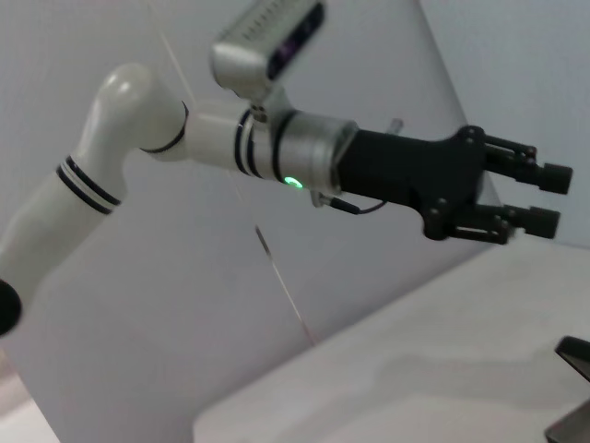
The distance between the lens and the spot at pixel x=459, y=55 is 35 inches.
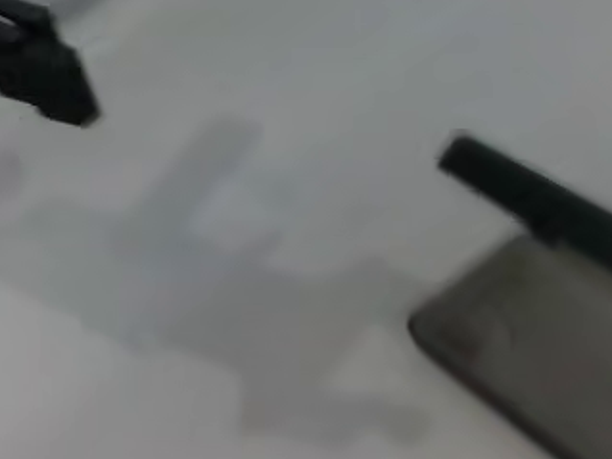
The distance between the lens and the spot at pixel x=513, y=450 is 16 inches.
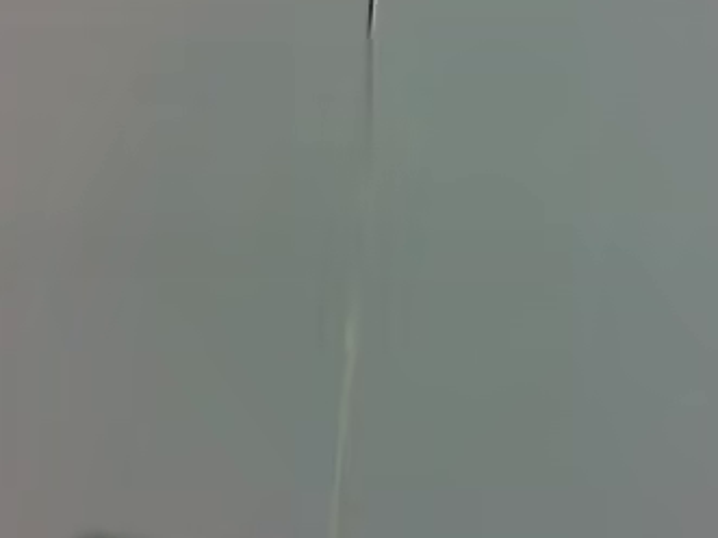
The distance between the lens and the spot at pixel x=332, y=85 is 33 inches.
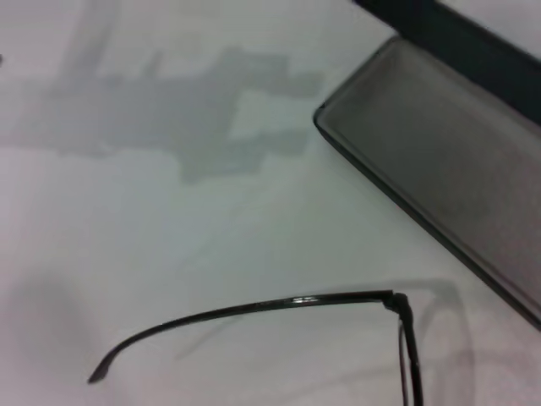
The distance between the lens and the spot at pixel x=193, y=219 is 11 inches.
